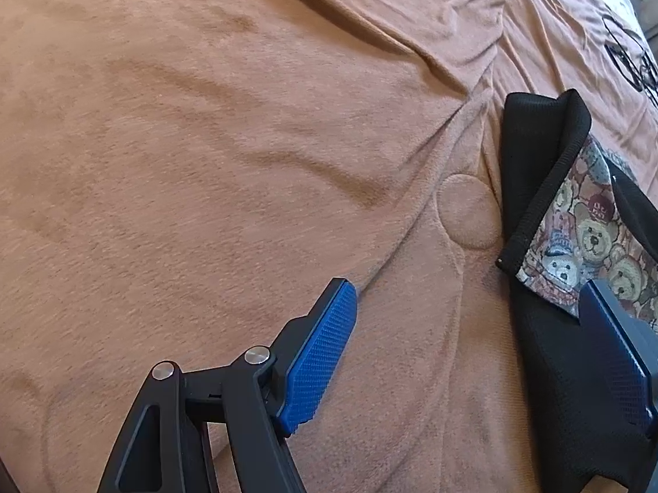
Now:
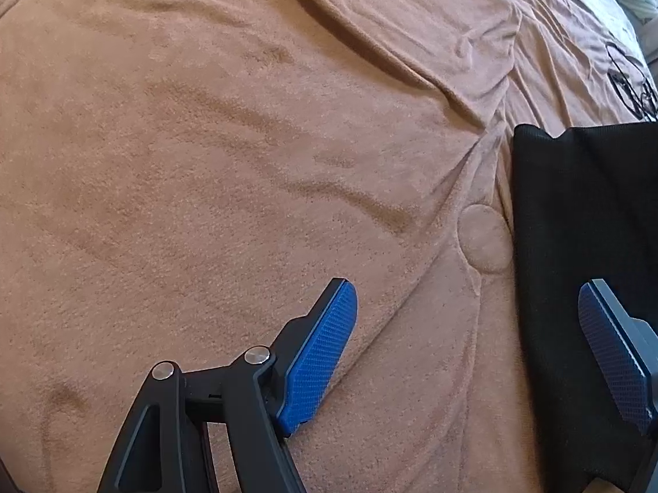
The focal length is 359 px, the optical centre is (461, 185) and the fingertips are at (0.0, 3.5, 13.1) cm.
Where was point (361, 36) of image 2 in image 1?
[333, 2]
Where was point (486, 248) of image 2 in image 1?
[470, 221]
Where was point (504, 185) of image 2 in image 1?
[491, 155]
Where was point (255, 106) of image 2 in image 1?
[213, 76]
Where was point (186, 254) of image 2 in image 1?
[135, 233]
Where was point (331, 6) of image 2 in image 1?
out of view
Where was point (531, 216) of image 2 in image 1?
[521, 189]
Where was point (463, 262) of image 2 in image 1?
[443, 237]
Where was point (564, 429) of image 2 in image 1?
[560, 423]
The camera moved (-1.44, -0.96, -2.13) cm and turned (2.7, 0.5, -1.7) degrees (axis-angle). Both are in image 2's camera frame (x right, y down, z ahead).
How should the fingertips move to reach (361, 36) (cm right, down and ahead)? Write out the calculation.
In image 1: (333, 2)
Lens distortion: too large to triangulate
Estimated depth ≈ 23.0 cm
Right of the camera ≈ -7.1 cm
Down from the camera ≈ -10.5 cm
From the fingertips = (right, down, depth) − fingertips = (-7.1, -10.5, 23.0) − (0.0, 3.5, 13.1) = (-7.1, -14.0, 9.9) cm
Between the fingers? no
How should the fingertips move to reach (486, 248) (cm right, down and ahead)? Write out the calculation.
In image 1: (470, 221)
Lens distortion: small
With the camera's turn undone = (470, 221) rotated by (-2.7, -0.5, 1.7) degrees = (466, 238)
Shift in x = 466 − 486 = -20 px
Pixels from centre = 466 − 461 = 5 px
Depth = (focal length × move right − pixels from centre × move ahead) ÷ shift = (359 × (-1.44) − 5 × (-2.13)) ÷ (-20) = (-516.96 − (-10.65)) ÷ (-20) = -506.31 ÷ (-20) = 25.3 cm
Right of the camera = (x − centre x) × depth ÷ focal length = (486 − 461) × 25.3 ÷ 359 = 1.8 cm
Down from the camera = (y − centre y) × depth ÷ focal length = (248 − 185) × 25.3 ÷ 359 = 4.4 cm
From the fingertips = (right, down, depth) − fingertips = (1.8, 4.4, 25.3) − (0.0, 3.5, 13.1) = (1.8, 0.9, 12.2) cm
Between the fingers? no
